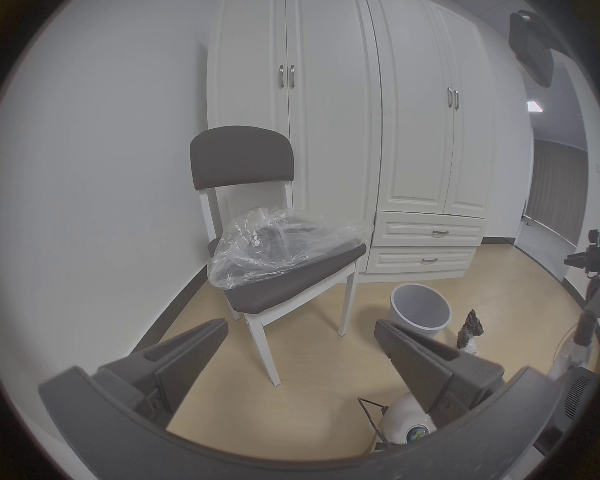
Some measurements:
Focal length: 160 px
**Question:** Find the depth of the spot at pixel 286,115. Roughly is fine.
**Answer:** Approx. 596 millimetres

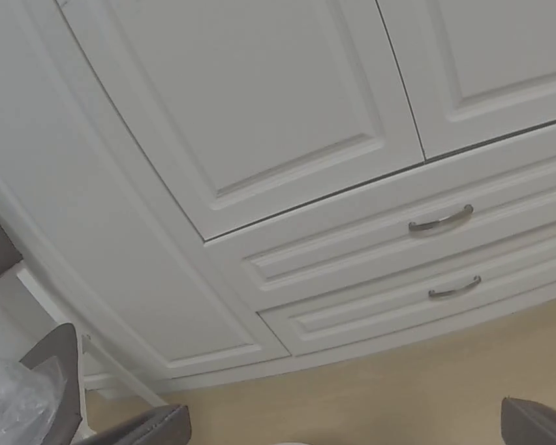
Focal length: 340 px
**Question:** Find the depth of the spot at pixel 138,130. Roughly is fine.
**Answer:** Approx. 506 millimetres

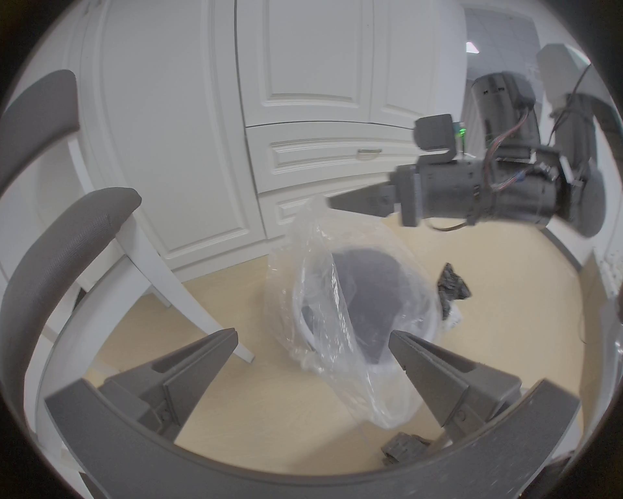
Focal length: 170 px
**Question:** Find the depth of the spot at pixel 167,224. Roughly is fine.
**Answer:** Approx. 395 millimetres

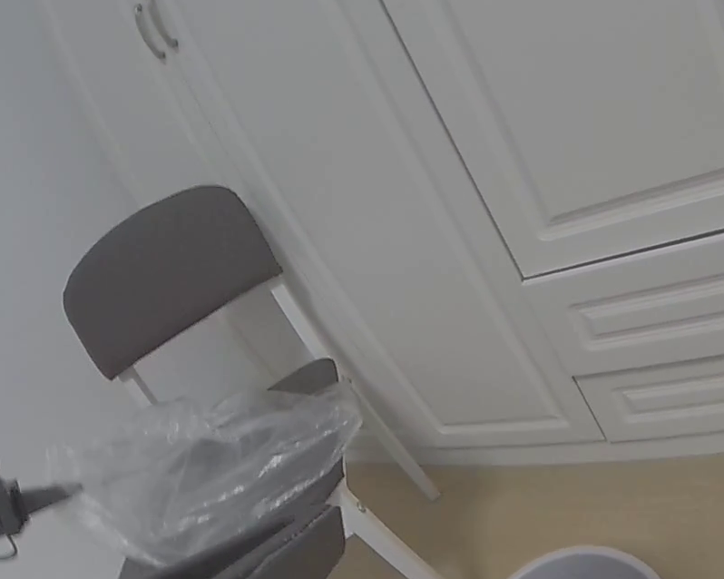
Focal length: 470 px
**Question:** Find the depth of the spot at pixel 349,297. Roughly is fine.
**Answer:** Approx. 855 millimetres

